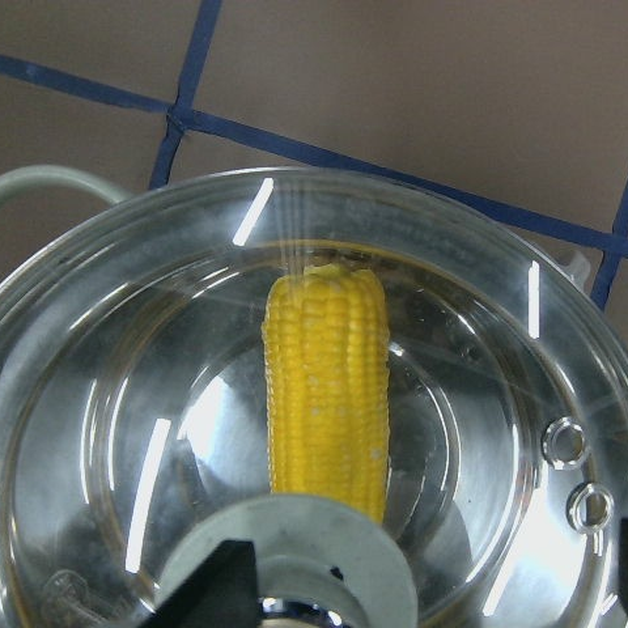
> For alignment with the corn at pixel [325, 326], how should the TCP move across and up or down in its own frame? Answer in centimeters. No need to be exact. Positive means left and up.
[3, 5]
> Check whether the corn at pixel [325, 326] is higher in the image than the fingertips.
yes
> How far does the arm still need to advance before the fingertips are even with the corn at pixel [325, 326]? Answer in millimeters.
71
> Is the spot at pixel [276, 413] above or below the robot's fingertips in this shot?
above
